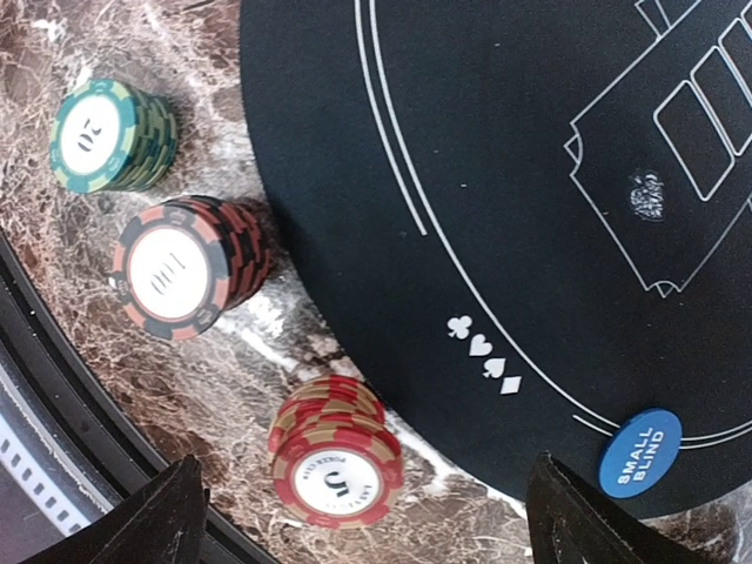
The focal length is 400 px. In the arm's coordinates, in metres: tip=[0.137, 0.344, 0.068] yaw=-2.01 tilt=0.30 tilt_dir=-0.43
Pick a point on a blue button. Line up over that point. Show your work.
Blue button: at (640, 452)
Spot straight below the gripper: (367, 453)
Offset right in the image ≈ 0.127 m
Offset up in the image ≈ -0.035 m
Image right, in the arm's axes = (cos(yaw), sin(yaw)) = (cos(-2.01), sin(-2.01)) = (-0.425, -0.905)
Image up, in the arm's axes = (-sin(yaw), cos(yaw)) = (0.905, -0.425)
Move = offset right × image right + offset up × image up = 0.127 × (-0.425, -0.905) + (-0.035) × (0.905, -0.425) = (-0.086, -0.100) m
Goal = tip + move = (0.137, 0.344) + (-0.086, -0.100) = (0.051, 0.244) m
Distance to move = √((-0.086)² + (-0.100)²) = 0.132 m
Already lined up (within 0.02 m)? 0.132 ≥ 0.02, so no
